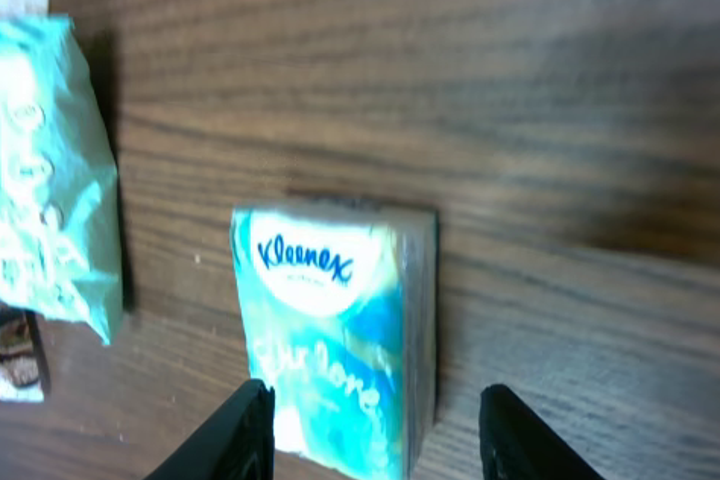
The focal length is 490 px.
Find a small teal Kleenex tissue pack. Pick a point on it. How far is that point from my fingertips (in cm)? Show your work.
Where the fingertips would meet: pixel (391, 408), depth ≈ 9.5 cm
Small teal Kleenex tissue pack: pixel (336, 321), depth ≈ 12.3 cm
Ahead = object depth - fingertip depth = 12.3 - 9.5 = 2.8 cm
Right of the fingertips ≈ -1.4 cm
Down from the fingertips ≈ -1.1 cm
Straight-line distance = √(ahead² + right² + down²) = √(2.8² + (-1.4)² + (-1.1)²) = 3.3 cm
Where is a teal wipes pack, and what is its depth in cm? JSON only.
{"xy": [15, 169], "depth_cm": 16.1}
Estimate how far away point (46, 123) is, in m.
0.156
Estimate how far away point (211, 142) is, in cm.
16.3
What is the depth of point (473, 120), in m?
0.123
